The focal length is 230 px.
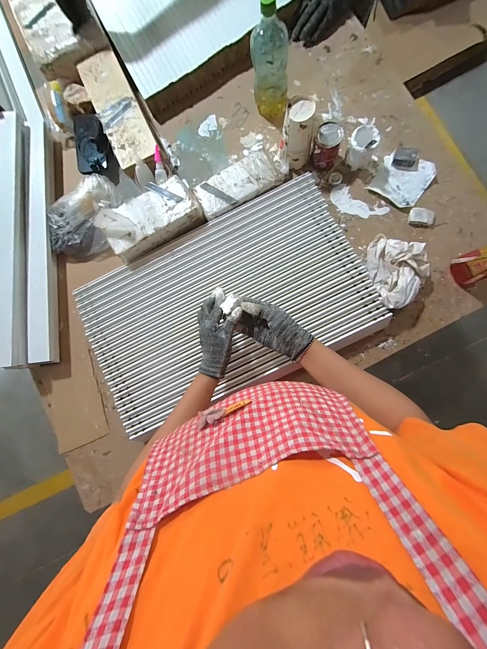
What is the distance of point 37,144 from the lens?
2.114ft

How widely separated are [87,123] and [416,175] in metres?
0.888

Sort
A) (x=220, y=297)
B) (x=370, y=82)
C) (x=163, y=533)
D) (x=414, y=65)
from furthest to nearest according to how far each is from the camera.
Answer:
(x=414, y=65)
(x=370, y=82)
(x=220, y=297)
(x=163, y=533)

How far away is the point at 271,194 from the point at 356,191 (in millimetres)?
227

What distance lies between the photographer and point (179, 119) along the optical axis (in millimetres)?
665

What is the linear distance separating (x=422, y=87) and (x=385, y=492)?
2.562 metres

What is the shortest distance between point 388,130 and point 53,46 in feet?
3.023

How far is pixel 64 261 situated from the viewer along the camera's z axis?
642mm

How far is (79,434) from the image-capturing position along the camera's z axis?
58.9cm

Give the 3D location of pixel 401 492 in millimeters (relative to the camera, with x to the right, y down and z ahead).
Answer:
(113, 120, 164)

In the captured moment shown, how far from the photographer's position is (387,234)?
57.5 cm

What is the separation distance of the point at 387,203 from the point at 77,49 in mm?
925

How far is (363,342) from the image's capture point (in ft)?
1.844

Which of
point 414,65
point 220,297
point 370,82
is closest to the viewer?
point 220,297

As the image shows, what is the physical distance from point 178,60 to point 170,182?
0.396 m

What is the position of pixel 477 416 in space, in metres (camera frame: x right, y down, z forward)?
(1.459, 0.576, 1.432)

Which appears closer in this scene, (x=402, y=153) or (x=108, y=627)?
(x=108, y=627)

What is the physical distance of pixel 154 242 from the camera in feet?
1.809

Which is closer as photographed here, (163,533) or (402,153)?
(163,533)

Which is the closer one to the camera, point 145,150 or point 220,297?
point 220,297

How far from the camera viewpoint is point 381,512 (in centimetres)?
16.1

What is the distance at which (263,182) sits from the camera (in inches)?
22.00

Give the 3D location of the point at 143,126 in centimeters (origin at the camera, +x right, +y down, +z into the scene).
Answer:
(-26.2, -51.9, 60.2)
